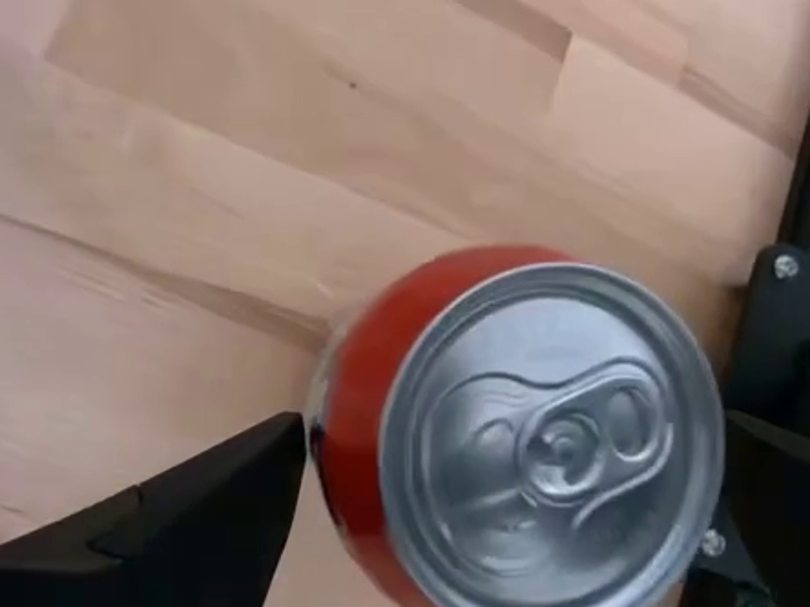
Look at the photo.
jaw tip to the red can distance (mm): 25
